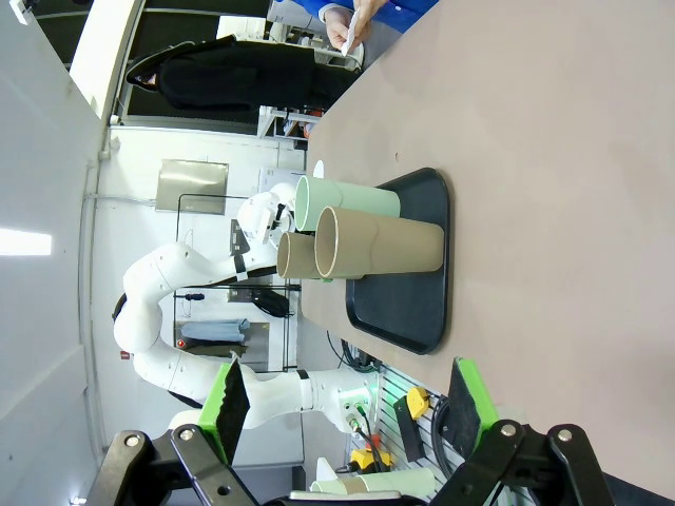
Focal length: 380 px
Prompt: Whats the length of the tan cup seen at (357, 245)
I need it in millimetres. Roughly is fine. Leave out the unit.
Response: 168

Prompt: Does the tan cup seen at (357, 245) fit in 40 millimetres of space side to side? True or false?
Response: False.

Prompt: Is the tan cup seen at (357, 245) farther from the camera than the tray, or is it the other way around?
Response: tray

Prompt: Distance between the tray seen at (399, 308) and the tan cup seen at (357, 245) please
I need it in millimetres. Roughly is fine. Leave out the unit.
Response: 210

